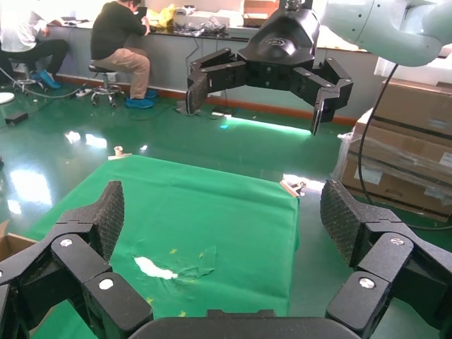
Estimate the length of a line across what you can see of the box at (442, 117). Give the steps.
Real size ≈ 28.8 cm
Endpoints: (436, 142), (451, 88)
Size in pixels = √((451 - 436)² + (142 - 88)²) = 56 px
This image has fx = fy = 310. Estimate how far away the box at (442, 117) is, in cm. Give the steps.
Distance = focal length × real size / size in pixels = 310 × 28.8 / 56 = 159.4 cm
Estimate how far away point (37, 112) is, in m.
3.38
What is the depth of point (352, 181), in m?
2.06
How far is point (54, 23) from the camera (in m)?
3.74
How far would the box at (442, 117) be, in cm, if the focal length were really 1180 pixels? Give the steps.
Distance = focal length × real size / size in pixels = 1180 × 28.8 / 56 = 606.9 cm
